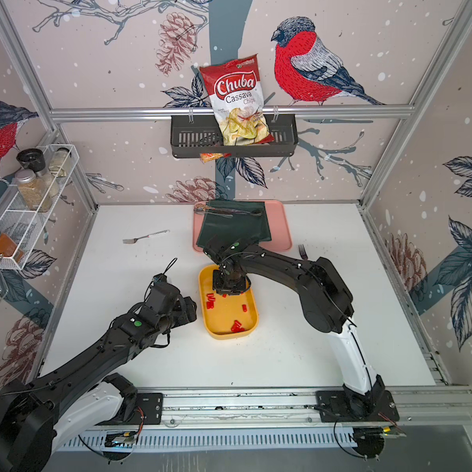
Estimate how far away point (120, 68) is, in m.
0.874
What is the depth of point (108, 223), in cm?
118.4
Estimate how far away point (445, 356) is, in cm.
85.9
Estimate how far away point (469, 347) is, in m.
0.775
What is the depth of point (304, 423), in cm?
73.1
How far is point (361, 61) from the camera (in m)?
0.863
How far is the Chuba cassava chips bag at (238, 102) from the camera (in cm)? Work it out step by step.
Edges: (228, 60), (247, 144)
Physical size: about 24.9 cm
Apparent size = sqrt((247 - 228)^2 + (144 - 60)^2) = 86 px
Focal length: about 290 px
Depth = focal length * physical size / apparent size = 290 * 24.9 / 86 = 84.0 cm
